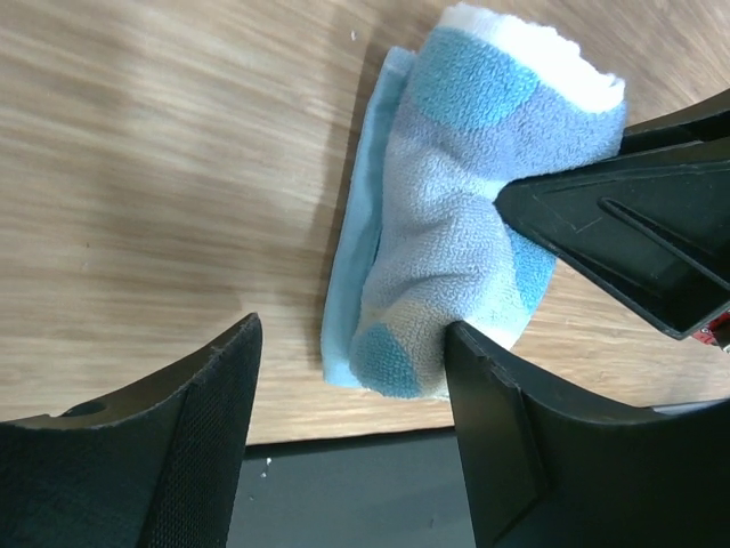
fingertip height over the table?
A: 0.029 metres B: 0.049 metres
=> A
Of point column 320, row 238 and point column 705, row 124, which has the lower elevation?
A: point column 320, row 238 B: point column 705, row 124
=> A
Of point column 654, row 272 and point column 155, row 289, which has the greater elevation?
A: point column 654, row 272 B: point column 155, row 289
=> A
